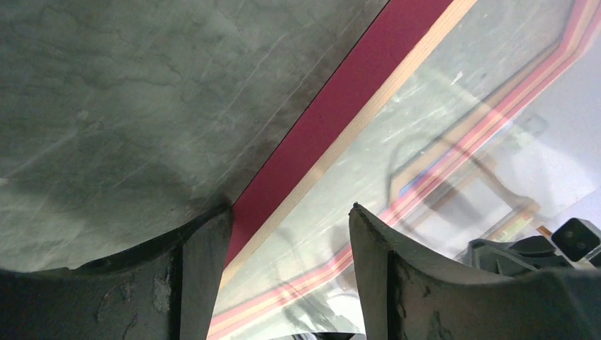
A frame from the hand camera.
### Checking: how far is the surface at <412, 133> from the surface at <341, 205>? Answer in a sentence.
A straight line from the surface at <412, 133> to the surface at <341, 205> would be 87 mm long.

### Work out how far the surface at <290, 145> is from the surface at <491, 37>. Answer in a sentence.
The 3D distance between the surface at <290, 145> and the surface at <491, 37> comes to 163 mm.

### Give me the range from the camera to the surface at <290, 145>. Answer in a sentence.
Judging by eye, the surface at <290, 145> is 133 mm from the camera.

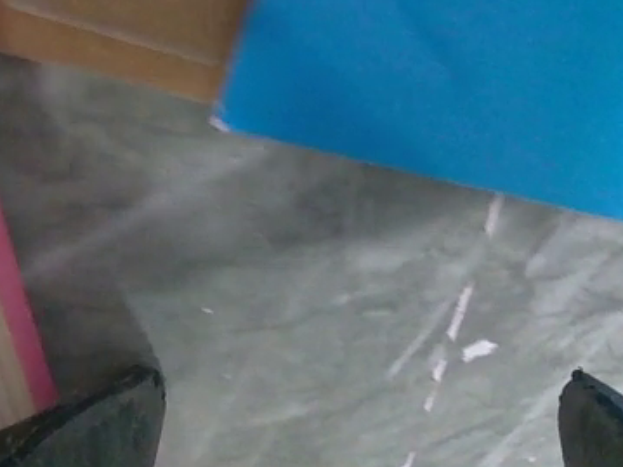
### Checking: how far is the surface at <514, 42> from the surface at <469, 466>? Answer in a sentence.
A straight line from the surface at <514, 42> to the surface at <469, 466> would be 129 mm long.

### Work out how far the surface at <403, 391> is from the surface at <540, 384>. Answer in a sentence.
The 3D distance between the surface at <403, 391> and the surface at <540, 384> comes to 42 mm.

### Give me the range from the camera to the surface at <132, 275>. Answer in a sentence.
Judging by eye, the surface at <132, 275> is 137 mm from the camera.

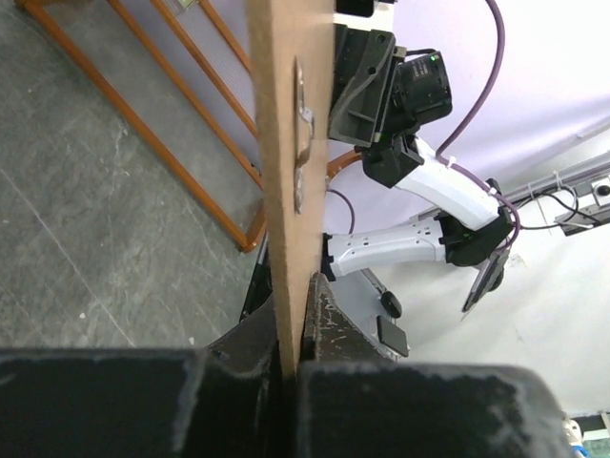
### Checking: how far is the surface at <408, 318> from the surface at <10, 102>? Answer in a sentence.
A straight line from the surface at <408, 318> to the surface at <10, 102> would be 1272 mm long.

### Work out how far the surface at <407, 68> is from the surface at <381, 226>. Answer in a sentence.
The 3D distance between the surface at <407, 68> and the surface at <381, 226> comes to 658 mm.

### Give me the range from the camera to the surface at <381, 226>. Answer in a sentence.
Judging by eye, the surface at <381, 226> is 1065 mm from the camera.

